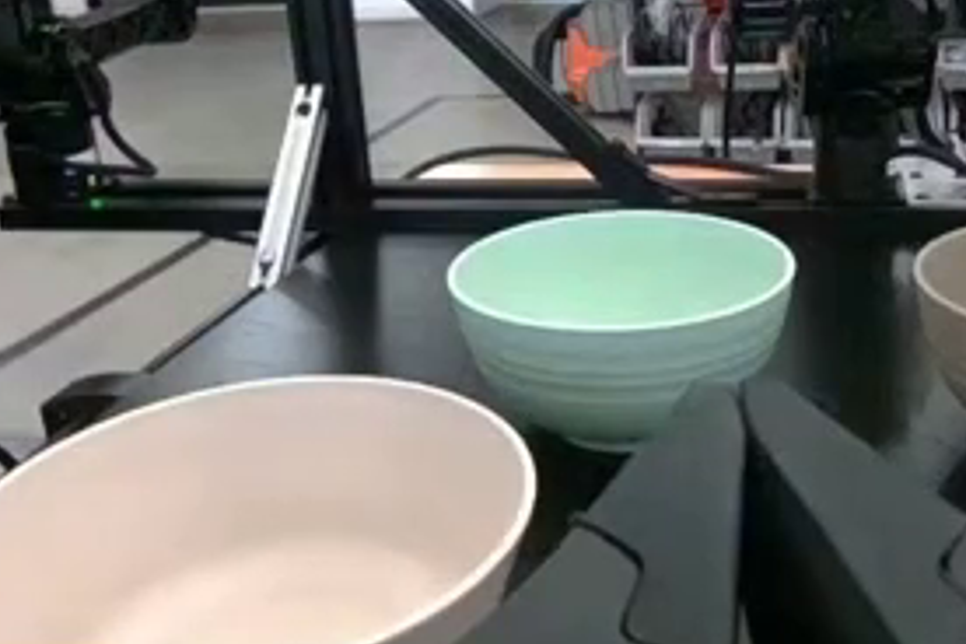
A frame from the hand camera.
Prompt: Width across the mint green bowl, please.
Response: 13.2 cm

